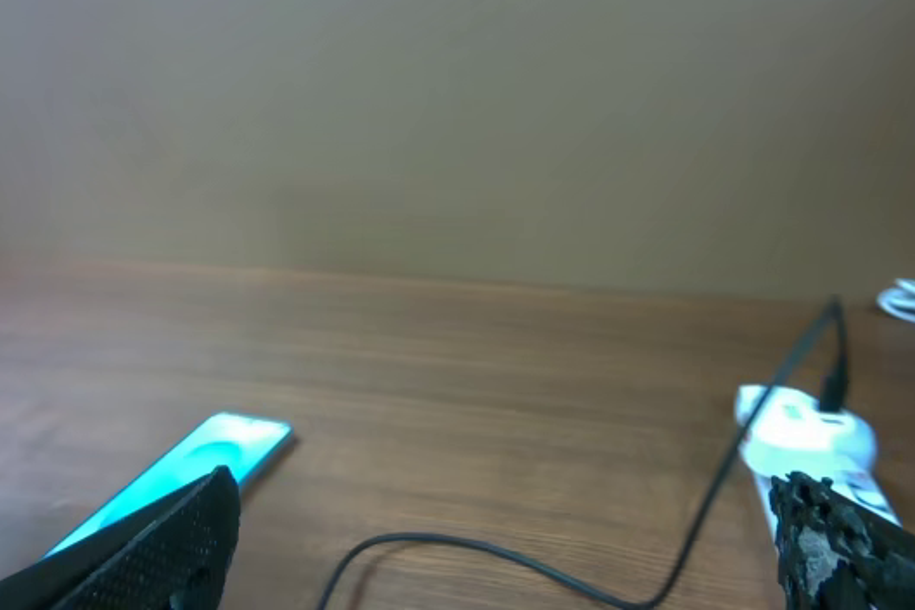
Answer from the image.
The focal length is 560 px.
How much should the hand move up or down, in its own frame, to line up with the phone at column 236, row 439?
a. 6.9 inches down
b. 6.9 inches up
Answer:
a
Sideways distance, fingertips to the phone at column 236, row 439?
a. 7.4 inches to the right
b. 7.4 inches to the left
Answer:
b
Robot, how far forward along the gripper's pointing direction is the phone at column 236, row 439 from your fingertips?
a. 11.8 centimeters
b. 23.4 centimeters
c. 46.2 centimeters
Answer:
b
